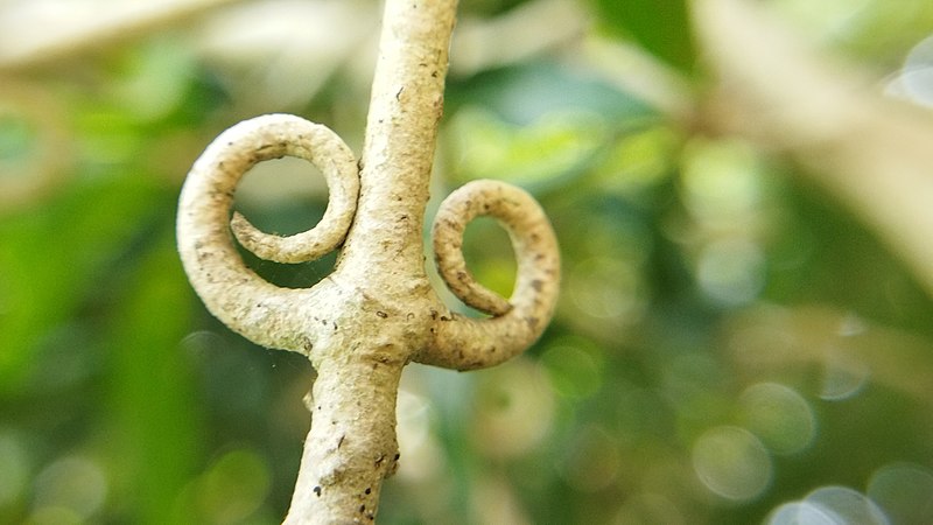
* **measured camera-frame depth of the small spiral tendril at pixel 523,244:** 6 inches
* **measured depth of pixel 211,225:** 5 inches
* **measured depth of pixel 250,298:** 5 inches
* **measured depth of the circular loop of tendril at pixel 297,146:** 5 inches
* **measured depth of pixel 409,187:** 5 inches
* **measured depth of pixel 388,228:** 5 inches
